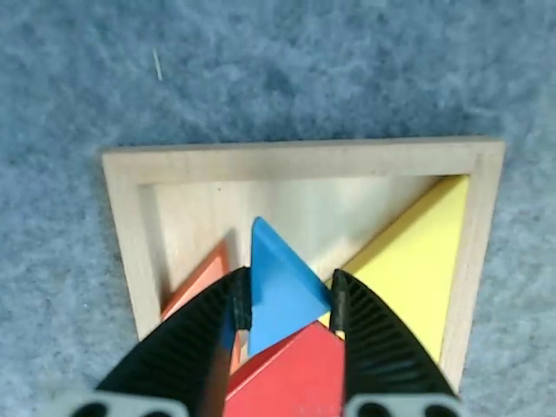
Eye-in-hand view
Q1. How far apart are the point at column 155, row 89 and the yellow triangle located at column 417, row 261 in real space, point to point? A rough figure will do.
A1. about 10 centimeters

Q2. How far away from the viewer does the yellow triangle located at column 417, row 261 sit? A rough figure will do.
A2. about 13 centimeters

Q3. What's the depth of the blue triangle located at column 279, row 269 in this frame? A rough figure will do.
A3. about 11 centimeters

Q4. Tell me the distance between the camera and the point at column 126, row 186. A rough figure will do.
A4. about 12 centimeters

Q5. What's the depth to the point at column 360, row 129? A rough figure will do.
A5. about 12 centimeters

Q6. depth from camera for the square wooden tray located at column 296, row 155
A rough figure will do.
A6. about 12 centimeters

